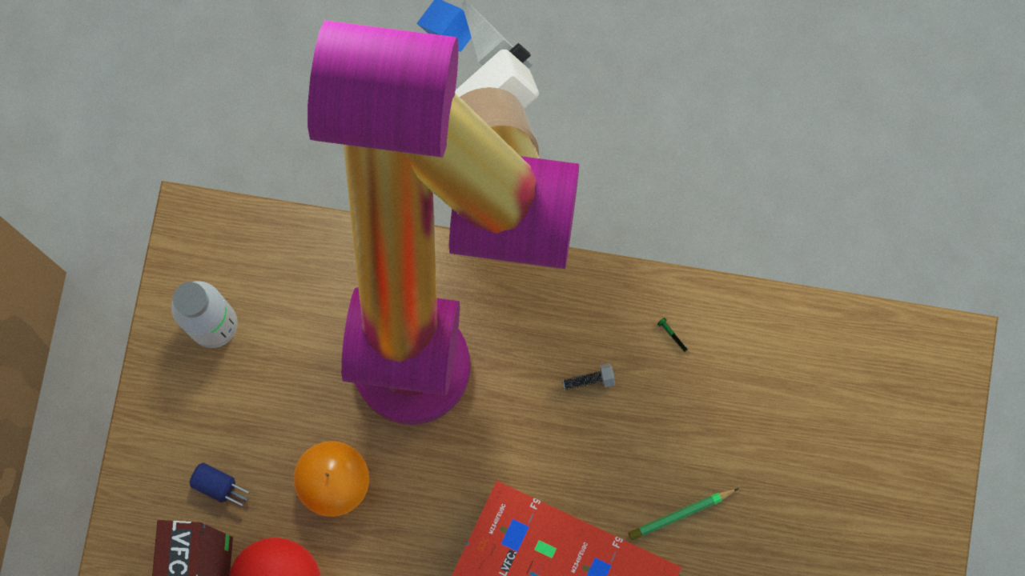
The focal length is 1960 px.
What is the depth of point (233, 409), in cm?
184.0
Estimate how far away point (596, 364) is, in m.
1.843
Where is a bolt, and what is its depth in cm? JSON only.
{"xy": [672, 334], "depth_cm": 184.0}
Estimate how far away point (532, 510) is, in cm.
178.3
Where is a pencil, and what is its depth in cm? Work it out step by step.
Position in the image: (679, 514)
Opposite edges: (629, 536), (738, 488)
Size in pixels = sqrt((738 - 629)^2 + (536 - 488)^2) = 119 px
Real size: about 11.1 cm
Depth = focal length * real size / size in pixels = 1960 * 11.1 / 119 = 182.8 cm
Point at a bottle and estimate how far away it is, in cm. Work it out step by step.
Position in the image: (203, 314)
Opposite edges: (185, 331), (221, 296)
Size in pixels = sqrt((221 - 185)^2 + (331 - 296)^2) = 50 px
Real size: about 4.5 cm
Depth = focal length * real size / size in pixels = 1960 * 4.5 / 50 = 176.4 cm
